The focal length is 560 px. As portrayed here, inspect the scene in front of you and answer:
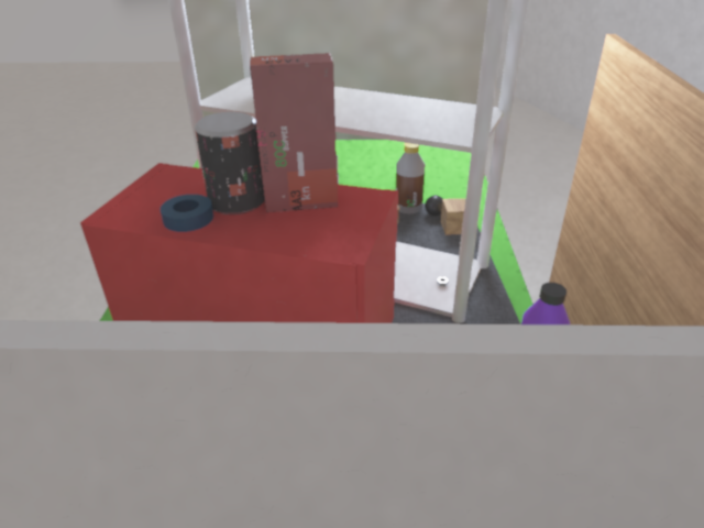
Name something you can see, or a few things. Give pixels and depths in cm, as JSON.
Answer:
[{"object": "box", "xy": [296, 130], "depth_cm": 65.5}, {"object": "cube", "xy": [452, 216], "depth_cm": 106.0}, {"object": "bottle", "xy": [410, 179], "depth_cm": 110.8}, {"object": "can", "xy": [230, 162], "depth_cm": 66.4}]

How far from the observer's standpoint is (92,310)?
2.203m

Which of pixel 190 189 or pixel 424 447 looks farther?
pixel 190 189

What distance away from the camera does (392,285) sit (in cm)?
82.2

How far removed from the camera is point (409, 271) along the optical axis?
0.972m

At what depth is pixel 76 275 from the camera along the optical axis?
94.45 inches

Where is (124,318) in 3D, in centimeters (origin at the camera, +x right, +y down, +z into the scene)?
(-31.3, 7.5, 77.3)

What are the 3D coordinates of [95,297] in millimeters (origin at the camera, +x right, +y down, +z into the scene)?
(-1041, 136, 2272)

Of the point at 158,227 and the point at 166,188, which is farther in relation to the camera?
the point at 166,188

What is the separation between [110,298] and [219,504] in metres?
0.503

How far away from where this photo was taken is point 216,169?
670mm

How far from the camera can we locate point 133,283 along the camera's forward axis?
727 mm

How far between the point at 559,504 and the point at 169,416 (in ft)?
0.729

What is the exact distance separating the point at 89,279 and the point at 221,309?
1.912 meters

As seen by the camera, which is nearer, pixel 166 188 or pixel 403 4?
pixel 166 188

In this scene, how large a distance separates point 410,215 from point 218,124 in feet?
1.845

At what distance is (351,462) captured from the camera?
30.4 centimetres

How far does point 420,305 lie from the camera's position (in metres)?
0.897
